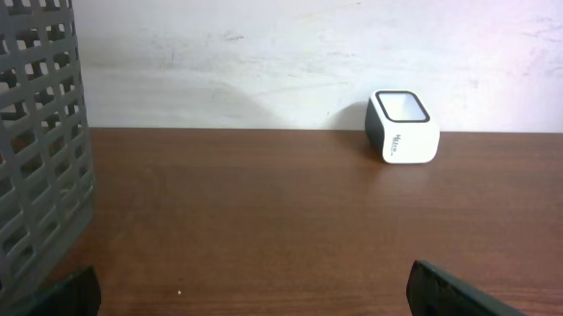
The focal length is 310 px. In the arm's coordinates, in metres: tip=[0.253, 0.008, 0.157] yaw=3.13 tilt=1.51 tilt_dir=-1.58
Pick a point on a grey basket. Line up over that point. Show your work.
Grey basket: at (20, 178)
Where the gripper would land: below the picture
Offset right in the picture ≈ -0.188 m
Offset up in the picture ≈ 0.145 m
Picture right, in the arm's axes = (cos(yaw), sin(yaw)) = (cos(3.13), sin(3.13)) = (-1.000, 0.012)
Picture up, in the arm's axes = (-sin(yaw), cos(yaw)) = (-0.012, -1.000)
Move = offset right × picture right + offset up × picture up = -0.188 × (-1.000, 0.012) + 0.145 × (-0.012, -1.000) = (0.186, -0.147) m
Goal = tip + move = (0.253, 0.008) + (0.186, -0.147) = (0.439, -0.139) m
Length of the move = √(0.186² + (-0.147)²) = 0.237 m
Already lined up (within 0.02 m)? 0.237 ≥ 0.02, so no
